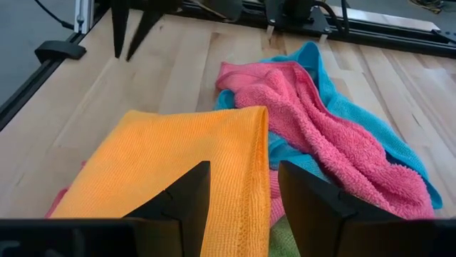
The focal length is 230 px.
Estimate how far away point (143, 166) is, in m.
0.20
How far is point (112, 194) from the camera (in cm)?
18.4
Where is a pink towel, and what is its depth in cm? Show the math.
Location: (274, 85)
Opposite edges: (241, 65), (433, 211)
Span in the image = √((433 − 241)² + (211 − 65)²) = 241 px
Real span ≈ 26.9 cm
Distance from the camera = focal length × real span ÷ span in the image = 230 × 26.9 ÷ 241 = 25.7 cm
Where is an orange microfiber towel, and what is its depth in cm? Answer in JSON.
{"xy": [155, 145], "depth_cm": 21.6}
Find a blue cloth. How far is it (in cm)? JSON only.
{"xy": [401, 155], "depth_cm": 25.4}
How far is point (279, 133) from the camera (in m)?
0.24
